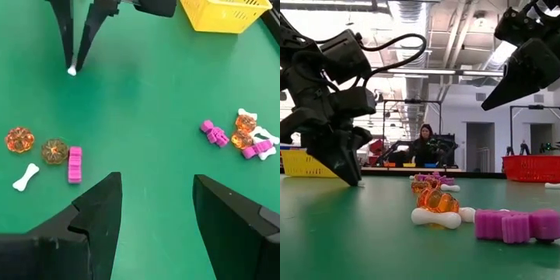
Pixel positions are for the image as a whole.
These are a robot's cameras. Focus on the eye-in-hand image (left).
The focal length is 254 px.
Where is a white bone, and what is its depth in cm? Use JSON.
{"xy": [25, 178], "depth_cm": 21.5}
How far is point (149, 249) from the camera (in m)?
0.212
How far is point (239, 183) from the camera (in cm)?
26.8
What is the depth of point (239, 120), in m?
0.307
